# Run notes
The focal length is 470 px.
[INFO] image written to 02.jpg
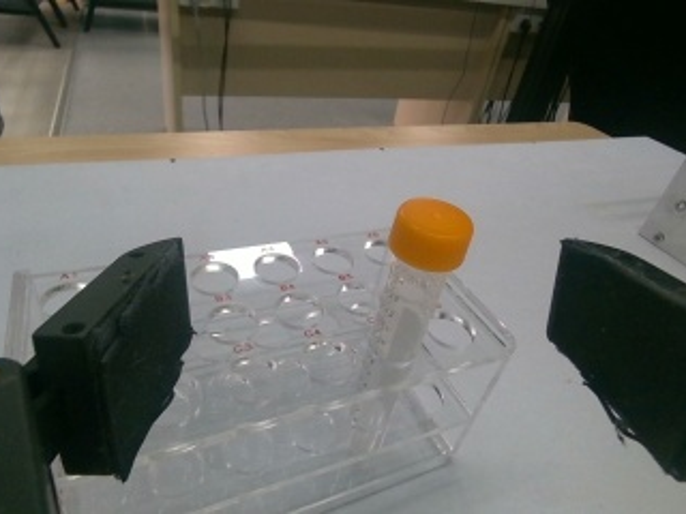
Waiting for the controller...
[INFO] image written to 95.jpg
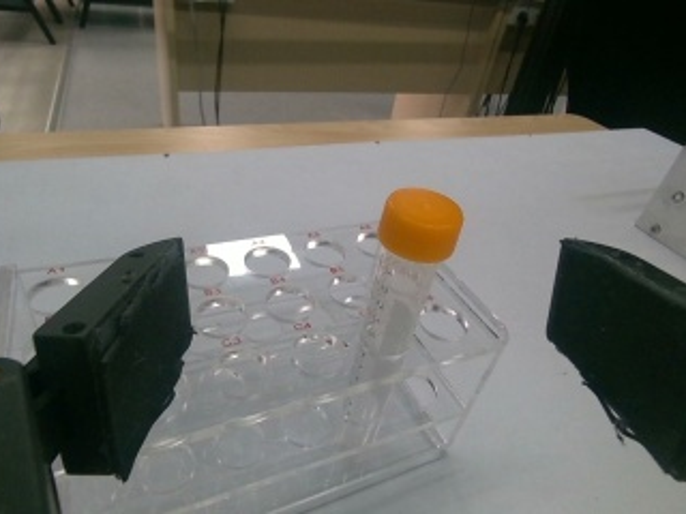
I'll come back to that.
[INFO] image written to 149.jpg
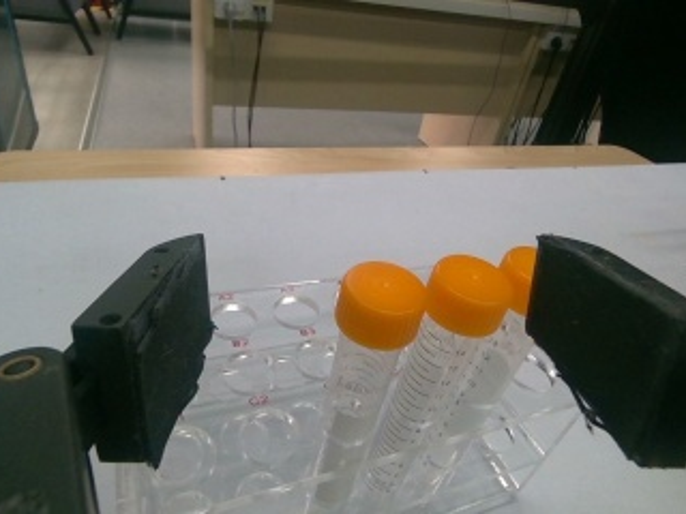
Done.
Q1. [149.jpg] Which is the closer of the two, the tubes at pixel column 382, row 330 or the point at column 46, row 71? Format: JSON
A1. {"estimate": "tubes at pixel column 382, row 330"}

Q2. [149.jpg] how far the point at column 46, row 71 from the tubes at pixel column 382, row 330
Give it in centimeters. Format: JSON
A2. {"estimate_cm": 308.9}

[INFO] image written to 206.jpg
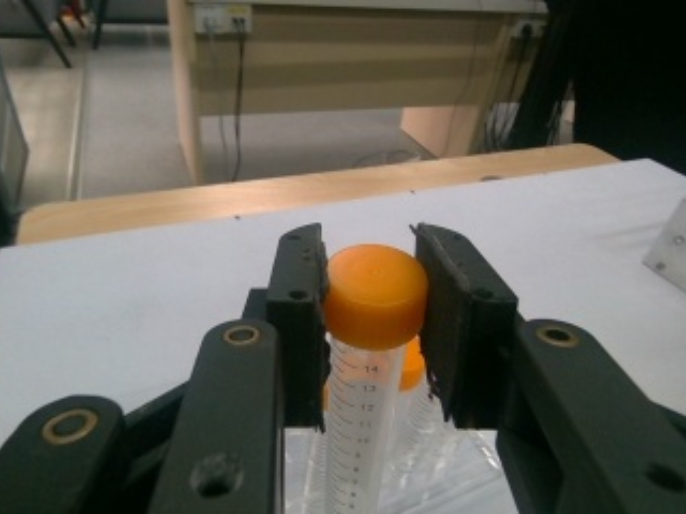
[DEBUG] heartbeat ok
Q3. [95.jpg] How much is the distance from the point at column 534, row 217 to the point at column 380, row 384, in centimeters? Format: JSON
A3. {"estimate_cm": 28.8}

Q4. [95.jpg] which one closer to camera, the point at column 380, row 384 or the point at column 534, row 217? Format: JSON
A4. {"estimate": "point at column 380, row 384"}

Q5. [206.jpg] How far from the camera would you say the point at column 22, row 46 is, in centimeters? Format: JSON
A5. {"estimate_cm": 313.7}

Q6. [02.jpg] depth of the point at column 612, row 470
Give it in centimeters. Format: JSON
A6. {"estimate_cm": 21.3}

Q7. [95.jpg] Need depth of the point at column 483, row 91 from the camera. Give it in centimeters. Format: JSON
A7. {"estimate_cm": 181.5}

